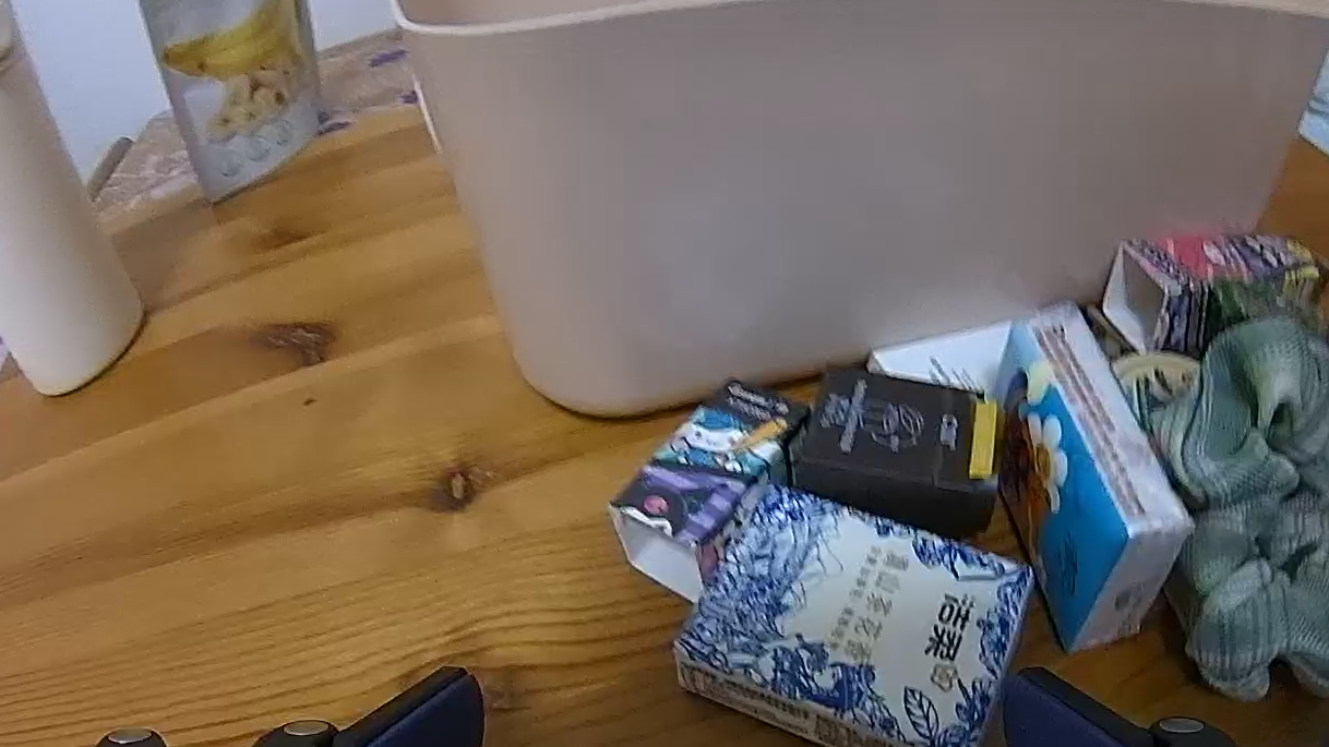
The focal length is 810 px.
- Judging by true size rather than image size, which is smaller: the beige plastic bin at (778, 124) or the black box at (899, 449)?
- the black box
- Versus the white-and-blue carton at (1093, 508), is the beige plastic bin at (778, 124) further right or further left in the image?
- left
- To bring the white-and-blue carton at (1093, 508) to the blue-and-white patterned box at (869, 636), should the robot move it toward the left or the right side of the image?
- left
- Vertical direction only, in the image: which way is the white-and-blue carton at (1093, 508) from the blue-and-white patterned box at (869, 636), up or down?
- up
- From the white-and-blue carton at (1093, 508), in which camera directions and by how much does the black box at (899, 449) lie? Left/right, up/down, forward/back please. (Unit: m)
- left 0.036 m / up 0.013 m / forward 0.024 m
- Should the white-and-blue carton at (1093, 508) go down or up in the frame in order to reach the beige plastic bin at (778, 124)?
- up
